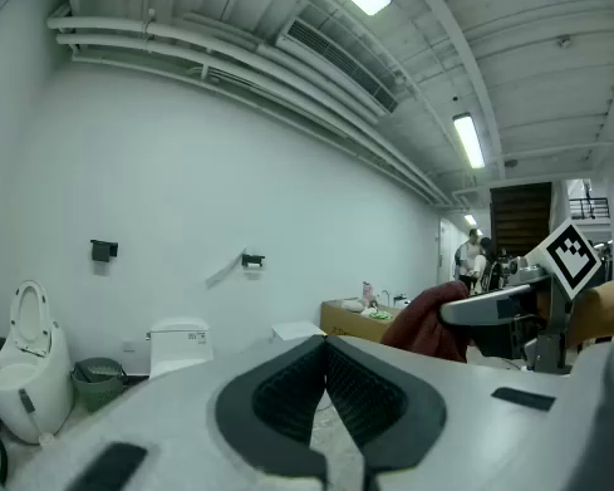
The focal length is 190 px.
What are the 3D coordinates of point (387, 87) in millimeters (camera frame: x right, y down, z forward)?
(751, -1556, 1427)

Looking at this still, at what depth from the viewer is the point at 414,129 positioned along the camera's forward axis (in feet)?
6.68

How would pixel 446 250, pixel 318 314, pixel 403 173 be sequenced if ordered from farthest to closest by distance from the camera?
pixel 446 250 > pixel 403 173 > pixel 318 314

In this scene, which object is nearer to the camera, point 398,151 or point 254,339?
point 254,339

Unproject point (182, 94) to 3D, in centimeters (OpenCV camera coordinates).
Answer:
(-108.9, -127.6, 122.4)

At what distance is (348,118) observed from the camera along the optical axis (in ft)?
5.39

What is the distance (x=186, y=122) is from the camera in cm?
127.4

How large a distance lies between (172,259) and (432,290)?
159.7cm

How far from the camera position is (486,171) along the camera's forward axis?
2267 mm

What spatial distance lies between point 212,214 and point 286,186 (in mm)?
736

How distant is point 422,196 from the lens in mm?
3263

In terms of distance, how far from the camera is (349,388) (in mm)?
79

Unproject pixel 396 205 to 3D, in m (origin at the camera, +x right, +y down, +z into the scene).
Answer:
(1.451, -0.664, 2.860)

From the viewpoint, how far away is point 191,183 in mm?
1343

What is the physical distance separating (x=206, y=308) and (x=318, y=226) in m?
1.31

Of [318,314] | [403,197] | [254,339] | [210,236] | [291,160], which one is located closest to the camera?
[210,236]

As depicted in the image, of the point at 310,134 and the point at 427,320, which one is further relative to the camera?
the point at 310,134

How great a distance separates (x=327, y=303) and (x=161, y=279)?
5.129 feet

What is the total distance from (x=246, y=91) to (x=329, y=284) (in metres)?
2.18

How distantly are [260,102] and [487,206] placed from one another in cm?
486.5

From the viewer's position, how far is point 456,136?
1868 millimetres

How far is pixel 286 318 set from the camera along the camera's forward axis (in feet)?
5.96
